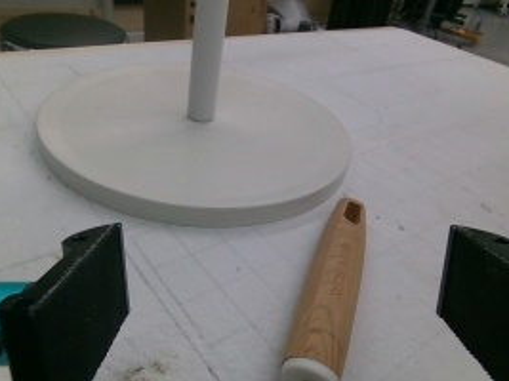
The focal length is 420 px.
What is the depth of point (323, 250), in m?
0.191
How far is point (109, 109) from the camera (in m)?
0.281
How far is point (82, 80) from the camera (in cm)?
30.9
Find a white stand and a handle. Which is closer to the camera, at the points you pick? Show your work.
White stand: at (244, 168), depth ≈ 24.6 cm
Handle: at (328, 298), depth ≈ 16.3 cm
Depths: 16.3 < 24.6
Closer to the camera: handle
